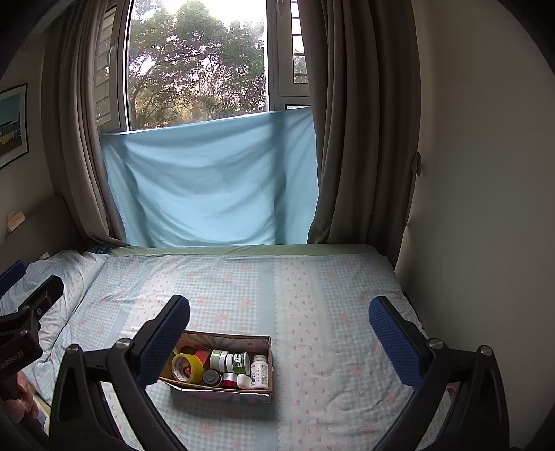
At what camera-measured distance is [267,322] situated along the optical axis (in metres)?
0.68

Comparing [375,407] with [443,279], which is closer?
[375,407]

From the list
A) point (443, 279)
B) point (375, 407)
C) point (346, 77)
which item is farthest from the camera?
point (443, 279)

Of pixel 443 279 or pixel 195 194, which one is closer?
pixel 443 279

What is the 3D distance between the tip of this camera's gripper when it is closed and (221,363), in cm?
51.2

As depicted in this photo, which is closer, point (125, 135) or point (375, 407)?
point (375, 407)

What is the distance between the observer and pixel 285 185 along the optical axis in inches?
43.83

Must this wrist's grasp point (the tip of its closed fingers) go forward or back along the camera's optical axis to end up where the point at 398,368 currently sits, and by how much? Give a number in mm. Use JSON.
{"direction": "back", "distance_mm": 53}

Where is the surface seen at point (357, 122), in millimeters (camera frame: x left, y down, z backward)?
(-308, -450, -708)

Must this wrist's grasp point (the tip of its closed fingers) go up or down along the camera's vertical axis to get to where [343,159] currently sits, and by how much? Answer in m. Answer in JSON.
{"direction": "up", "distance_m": 0.353}

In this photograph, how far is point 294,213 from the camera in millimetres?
1202

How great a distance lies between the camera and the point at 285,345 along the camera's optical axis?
0.61 m

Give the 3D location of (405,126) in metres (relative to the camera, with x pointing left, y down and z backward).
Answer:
(-0.553, -0.483, -0.715)

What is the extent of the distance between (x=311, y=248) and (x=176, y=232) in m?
0.86

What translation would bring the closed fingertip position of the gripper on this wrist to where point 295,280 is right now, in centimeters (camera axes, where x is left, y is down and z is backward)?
(-6.8, 13.6, -71.7)

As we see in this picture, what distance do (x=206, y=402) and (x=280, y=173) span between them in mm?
1037

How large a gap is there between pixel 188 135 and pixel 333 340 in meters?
1.13

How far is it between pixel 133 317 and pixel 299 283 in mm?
696

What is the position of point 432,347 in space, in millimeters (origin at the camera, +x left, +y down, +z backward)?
(-67, 48, -66)

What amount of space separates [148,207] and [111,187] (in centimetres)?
32.4

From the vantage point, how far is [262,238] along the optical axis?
1298mm

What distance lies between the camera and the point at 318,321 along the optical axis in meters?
0.68

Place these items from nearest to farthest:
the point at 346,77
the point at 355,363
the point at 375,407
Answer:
the point at 375,407 < the point at 355,363 < the point at 346,77

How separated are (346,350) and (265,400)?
0.963 feet

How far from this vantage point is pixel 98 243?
0.98m

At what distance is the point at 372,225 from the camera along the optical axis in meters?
1.03

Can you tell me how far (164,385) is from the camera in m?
0.46
